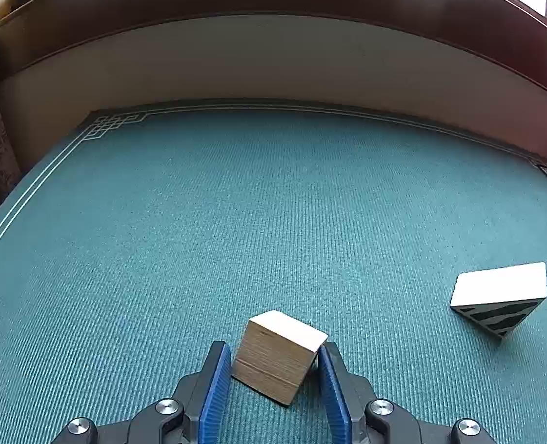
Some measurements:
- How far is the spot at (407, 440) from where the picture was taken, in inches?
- I'd say 2 inches.
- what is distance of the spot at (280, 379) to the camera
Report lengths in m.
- Looks like 0.11 meters.
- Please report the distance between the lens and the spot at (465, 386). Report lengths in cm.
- The depth is 11 centimeters.
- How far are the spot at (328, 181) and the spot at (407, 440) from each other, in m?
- It's about 0.19 meters.
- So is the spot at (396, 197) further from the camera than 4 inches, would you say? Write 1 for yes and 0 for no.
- 1
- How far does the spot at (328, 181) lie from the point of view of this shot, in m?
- Around 0.23 meters.
